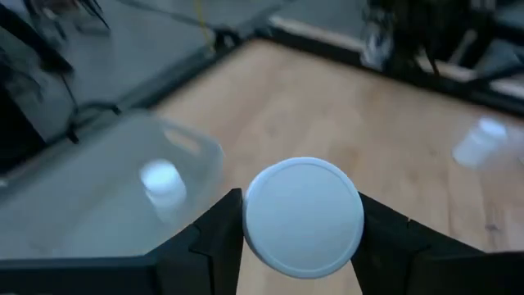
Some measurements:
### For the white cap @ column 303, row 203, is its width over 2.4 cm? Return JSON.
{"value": true}

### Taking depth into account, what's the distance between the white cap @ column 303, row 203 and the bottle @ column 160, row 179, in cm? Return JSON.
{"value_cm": 23.1}

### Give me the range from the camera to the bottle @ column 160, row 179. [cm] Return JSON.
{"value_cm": 27.7}

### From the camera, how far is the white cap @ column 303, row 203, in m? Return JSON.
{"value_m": 0.080}

